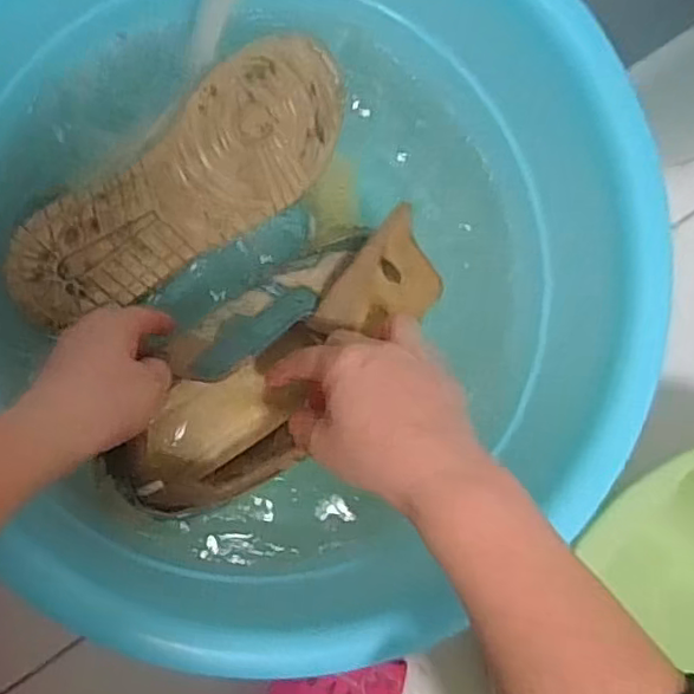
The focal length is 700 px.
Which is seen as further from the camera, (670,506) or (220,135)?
(670,506)

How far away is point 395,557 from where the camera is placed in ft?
1.451

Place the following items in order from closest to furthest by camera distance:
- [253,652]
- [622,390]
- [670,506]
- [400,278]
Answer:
1. [253,652]
2. [622,390]
3. [400,278]
4. [670,506]

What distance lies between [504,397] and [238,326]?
194 millimetres

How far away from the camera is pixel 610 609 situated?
12.30 inches

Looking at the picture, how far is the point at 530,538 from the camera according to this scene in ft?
1.059

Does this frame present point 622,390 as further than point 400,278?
No

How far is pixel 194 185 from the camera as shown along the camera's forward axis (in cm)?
45.1

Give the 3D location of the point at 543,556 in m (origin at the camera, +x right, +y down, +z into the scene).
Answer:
(0.081, 0.091, 0.318)

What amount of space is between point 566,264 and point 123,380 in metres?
0.303

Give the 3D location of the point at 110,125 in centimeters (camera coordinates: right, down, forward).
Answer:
(-16.0, -14.7, 45.4)

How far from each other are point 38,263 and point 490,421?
320 millimetres

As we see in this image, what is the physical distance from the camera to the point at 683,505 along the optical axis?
675 millimetres

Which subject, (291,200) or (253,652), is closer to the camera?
(253,652)

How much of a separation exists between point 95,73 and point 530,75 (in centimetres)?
27.5

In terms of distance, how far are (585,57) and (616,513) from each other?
16.53 inches

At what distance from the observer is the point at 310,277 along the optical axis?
1.559 ft

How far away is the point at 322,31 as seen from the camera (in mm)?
504

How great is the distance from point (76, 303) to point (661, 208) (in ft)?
1.153

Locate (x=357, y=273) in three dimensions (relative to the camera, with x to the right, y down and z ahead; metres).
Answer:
(0.002, -0.047, 0.469)

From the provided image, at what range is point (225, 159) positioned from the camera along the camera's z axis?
1.510 feet

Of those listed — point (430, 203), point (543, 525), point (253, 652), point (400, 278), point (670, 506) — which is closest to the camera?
point (543, 525)

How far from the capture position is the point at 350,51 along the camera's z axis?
51.6cm
